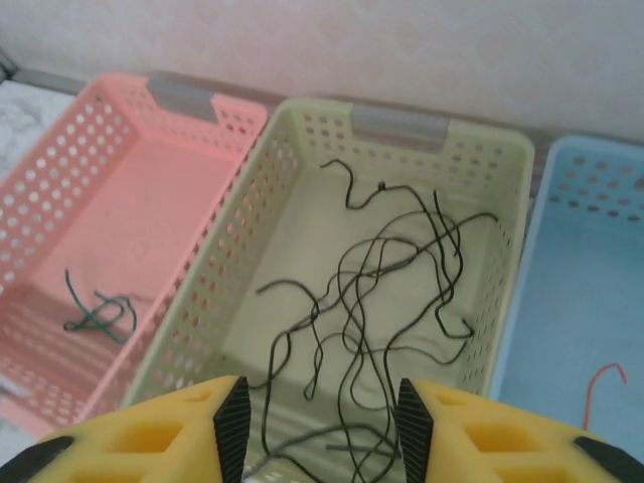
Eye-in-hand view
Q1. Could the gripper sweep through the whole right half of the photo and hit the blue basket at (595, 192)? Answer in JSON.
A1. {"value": "yes"}

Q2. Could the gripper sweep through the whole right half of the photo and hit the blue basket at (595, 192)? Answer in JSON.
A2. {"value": "yes"}

